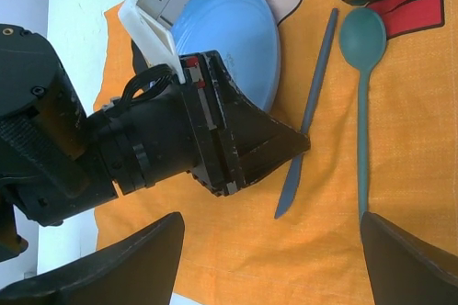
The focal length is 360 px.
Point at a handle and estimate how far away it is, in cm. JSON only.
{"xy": [364, 75], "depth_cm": 27.3}
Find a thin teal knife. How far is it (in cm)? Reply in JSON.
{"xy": [292, 179], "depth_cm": 32.0}
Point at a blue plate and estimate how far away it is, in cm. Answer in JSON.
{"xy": [227, 18], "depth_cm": 38.1}
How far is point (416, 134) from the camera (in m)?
0.254
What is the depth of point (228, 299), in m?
0.366
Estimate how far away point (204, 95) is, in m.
0.230
